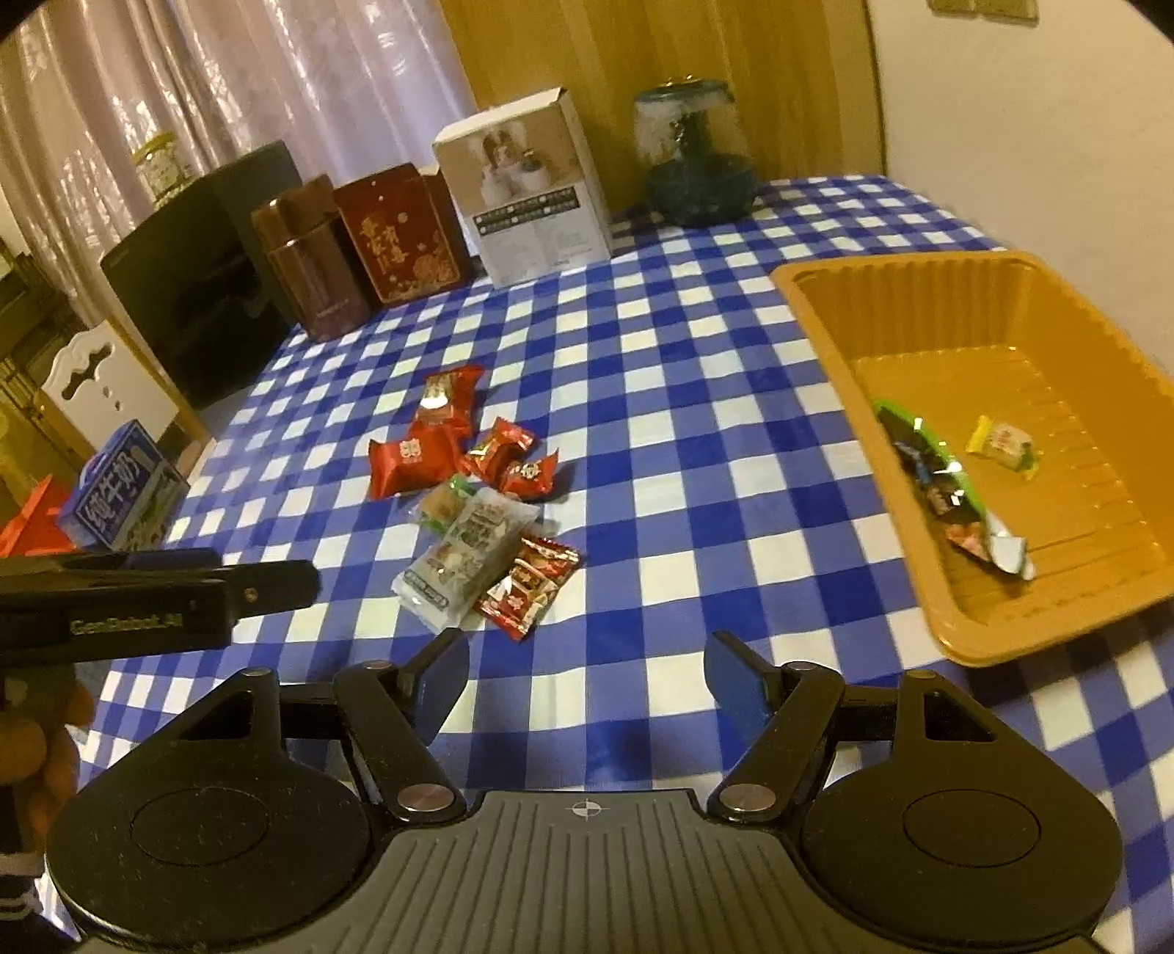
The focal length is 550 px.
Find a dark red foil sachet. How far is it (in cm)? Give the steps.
Location: (528, 588)
Edge pixels: (498, 626), (558, 543)
Size in the image = sqrt((558 - 498)^2 + (626 - 543)^2) = 102 px
Actual size ≈ 5.2 cm
Distance from the camera = focal length * actual size / size in the image = 550 * 5.2 / 102 = 28.0 cm
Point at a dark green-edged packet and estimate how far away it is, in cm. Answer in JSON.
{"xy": [928, 463], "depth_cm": 22.5}
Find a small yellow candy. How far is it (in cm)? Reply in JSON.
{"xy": [1001, 445], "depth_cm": 23.4}
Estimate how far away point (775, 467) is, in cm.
28.9
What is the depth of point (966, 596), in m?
0.203
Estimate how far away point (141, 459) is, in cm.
72.4
